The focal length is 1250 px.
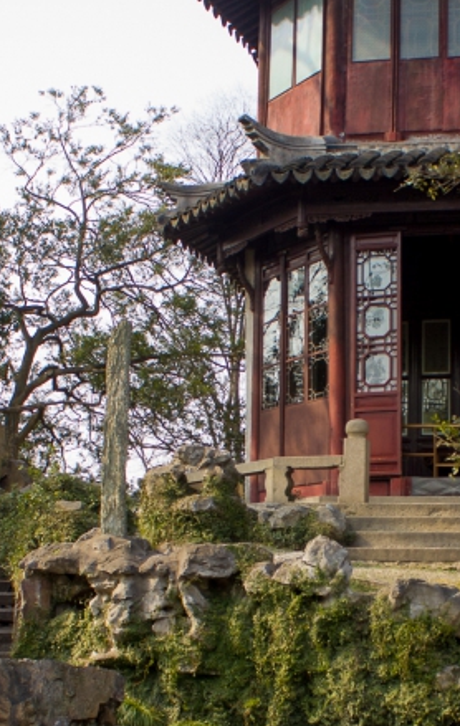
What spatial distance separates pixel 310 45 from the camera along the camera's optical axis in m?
16.2

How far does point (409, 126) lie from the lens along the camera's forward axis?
1527cm

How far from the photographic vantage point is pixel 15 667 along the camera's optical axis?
341 inches

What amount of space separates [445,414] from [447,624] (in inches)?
316

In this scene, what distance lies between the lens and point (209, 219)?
52.4 feet

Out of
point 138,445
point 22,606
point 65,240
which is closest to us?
point 22,606

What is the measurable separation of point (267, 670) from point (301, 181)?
587cm

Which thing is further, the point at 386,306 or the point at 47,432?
the point at 47,432

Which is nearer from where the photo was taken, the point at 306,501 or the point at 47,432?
the point at 306,501

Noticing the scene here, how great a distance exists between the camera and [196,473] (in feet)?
39.2

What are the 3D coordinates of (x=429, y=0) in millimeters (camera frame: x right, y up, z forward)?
(2470, 4484, 15480)

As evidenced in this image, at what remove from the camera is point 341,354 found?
14.6 meters

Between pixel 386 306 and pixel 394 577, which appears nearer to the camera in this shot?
pixel 394 577

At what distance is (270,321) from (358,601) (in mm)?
6891

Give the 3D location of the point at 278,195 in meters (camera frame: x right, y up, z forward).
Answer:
(0.57, 1.95, 14.68)

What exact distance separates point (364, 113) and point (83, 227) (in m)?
8.81

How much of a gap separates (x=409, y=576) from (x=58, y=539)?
4431 millimetres

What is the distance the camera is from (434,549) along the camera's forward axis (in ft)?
38.7

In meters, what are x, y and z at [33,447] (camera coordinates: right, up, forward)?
(-3.75, -1.62, 24.29)

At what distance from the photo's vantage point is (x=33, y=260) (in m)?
22.7

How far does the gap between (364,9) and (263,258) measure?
3.36 m

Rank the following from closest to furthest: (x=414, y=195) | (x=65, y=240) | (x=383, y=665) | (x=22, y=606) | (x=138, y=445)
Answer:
(x=383, y=665) → (x=22, y=606) → (x=414, y=195) → (x=65, y=240) → (x=138, y=445)

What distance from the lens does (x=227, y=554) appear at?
1046 centimetres
